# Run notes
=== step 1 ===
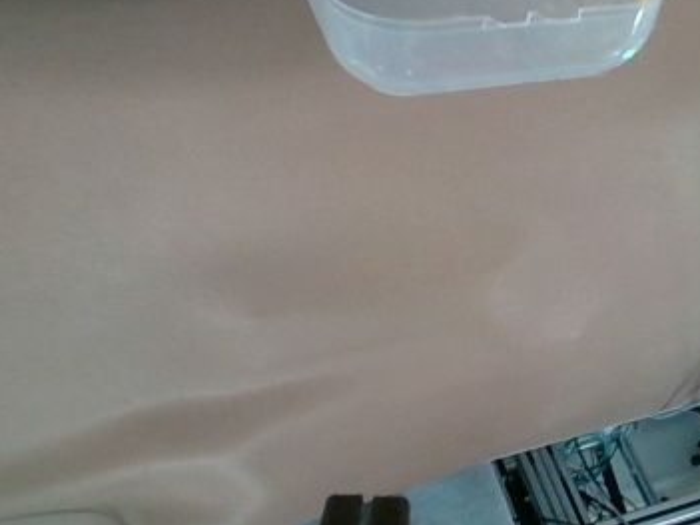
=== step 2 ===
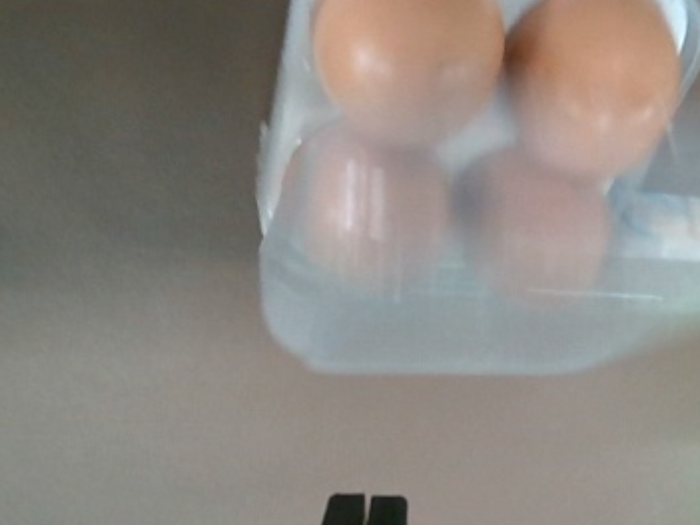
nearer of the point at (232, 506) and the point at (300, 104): the point at (300, 104)
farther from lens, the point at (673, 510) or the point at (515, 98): the point at (673, 510)
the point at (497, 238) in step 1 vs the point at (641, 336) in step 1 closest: the point at (497, 238) in step 1
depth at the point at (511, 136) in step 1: 44.7 centimetres
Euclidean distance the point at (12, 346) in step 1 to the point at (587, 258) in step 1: 39.6 centimetres
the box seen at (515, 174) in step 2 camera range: 21.0 centimetres
